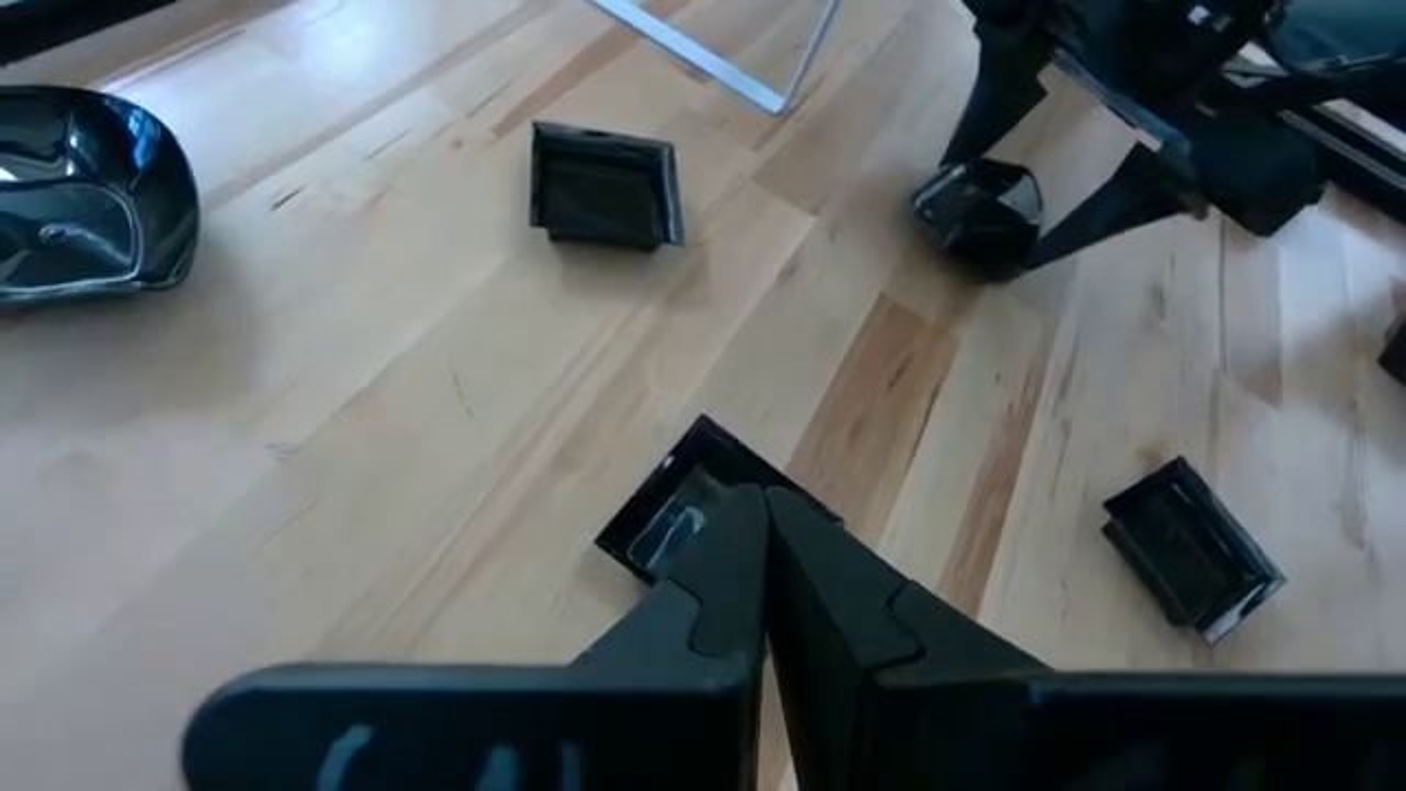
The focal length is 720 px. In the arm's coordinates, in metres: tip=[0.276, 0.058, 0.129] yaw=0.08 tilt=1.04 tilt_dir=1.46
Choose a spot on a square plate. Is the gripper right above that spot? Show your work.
Square plate: pixel (684, 495)
Where the gripper would land: (613, 722)
Offset right in the picture ≈ 0.017 m
Offset up in the picture ≈ 0.071 m
Picture right, in the arm's axes = (cos(yaw), sin(yaw)) = (cos(0.08), sin(0.08)) = (0.997, 0.080)
Picture up, in the arm's axes = (-sin(yaw), cos(yaw)) = (-0.080, 0.997)
Move = offset right × picture right + offset up × picture up = 0.017 × (0.997, 0.080) + 0.071 × (-0.080, 0.997) = (0.011, 0.072) m
New position = tip + move = (0.276, 0.058) + (0.011, 0.072) = (0.287, 0.130) m
Length of the move = √(0.011² + 0.072²) = 0.073 m
Lined up (within 0.02 m)? 0.073 ≥ 0.02, so no
